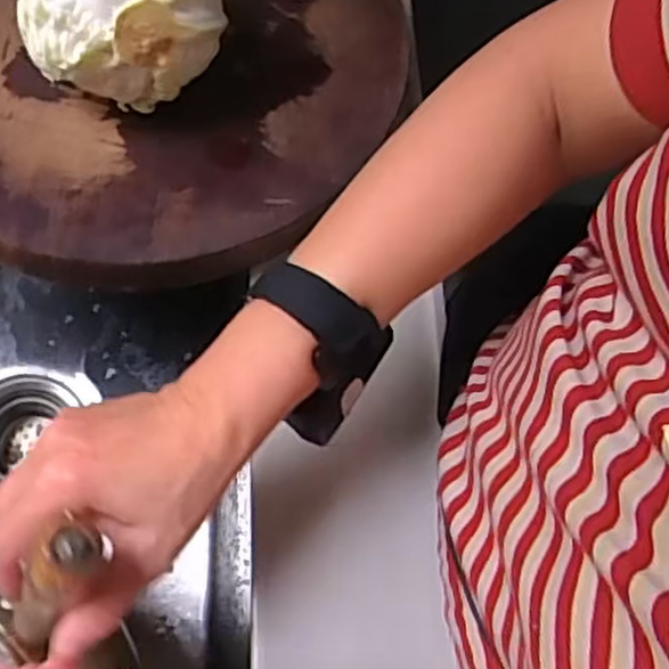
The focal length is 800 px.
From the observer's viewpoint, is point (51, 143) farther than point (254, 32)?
No

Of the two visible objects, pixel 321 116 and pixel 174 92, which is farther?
pixel 321 116

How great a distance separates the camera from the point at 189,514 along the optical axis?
1.110ft

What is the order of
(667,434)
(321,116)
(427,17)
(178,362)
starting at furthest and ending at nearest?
1. (427,17)
2. (178,362)
3. (321,116)
4. (667,434)

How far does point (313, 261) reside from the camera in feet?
1.195

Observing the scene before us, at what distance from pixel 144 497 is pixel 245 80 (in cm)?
30.3

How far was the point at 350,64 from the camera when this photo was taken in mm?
535

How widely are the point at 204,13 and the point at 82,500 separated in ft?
0.906

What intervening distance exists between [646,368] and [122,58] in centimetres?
30.7

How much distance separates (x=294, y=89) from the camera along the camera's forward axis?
0.521m

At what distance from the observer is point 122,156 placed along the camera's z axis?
0.481 metres

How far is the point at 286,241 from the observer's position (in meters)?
0.494

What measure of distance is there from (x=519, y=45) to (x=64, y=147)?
27.7 centimetres

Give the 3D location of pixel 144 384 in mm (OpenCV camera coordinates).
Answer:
(-174, 45, 708)

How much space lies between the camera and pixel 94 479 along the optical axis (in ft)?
1.051

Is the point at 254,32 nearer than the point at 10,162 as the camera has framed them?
No

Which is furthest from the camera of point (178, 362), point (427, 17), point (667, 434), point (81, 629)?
point (427, 17)

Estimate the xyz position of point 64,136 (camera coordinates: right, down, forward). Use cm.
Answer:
(-17.1, -12.6, 47.8)

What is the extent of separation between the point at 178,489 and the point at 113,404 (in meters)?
0.055

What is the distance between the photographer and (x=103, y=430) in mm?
338

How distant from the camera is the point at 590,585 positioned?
10.19 inches

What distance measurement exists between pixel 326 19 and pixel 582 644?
434mm

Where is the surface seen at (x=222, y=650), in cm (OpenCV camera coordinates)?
(-9.2, 25.0, 64.7)
